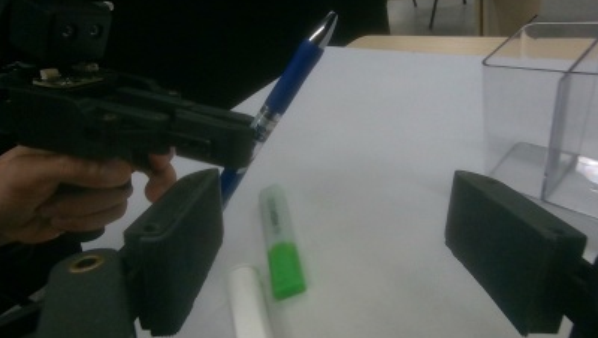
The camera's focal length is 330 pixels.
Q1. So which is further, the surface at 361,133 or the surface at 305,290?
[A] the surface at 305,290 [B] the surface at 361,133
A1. [B] the surface at 361,133

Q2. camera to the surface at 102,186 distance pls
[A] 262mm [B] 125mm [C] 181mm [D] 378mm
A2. [C] 181mm

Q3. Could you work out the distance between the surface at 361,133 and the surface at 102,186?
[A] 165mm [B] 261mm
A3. [B] 261mm

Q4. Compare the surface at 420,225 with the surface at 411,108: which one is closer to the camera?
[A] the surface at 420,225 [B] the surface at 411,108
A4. [A] the surface at 420,225

